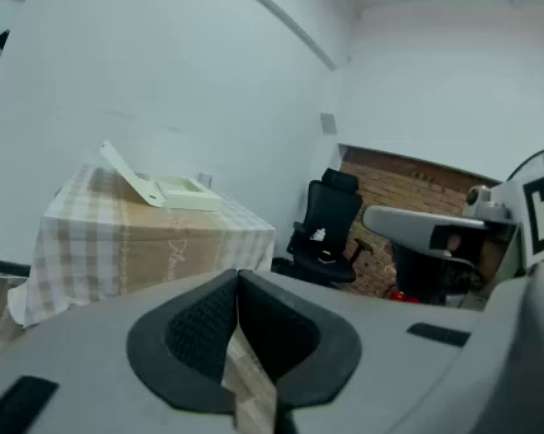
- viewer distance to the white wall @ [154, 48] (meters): 0.60
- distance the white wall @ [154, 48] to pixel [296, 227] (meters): 1.52
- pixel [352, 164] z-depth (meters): 1.81
